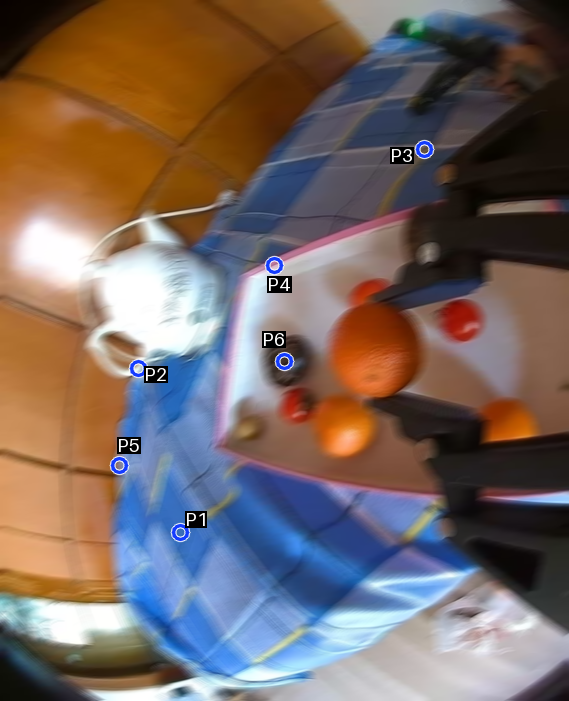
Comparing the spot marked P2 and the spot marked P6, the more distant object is the spot marked P2.
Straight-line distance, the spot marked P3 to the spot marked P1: 59.0 centimetres.
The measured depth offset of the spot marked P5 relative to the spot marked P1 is 20.2 centimetres.
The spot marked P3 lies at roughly 21.2 centimetres from the camera.
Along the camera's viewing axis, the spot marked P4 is 25.9 centimetres out.
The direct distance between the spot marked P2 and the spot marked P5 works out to 38.3 centimetres.
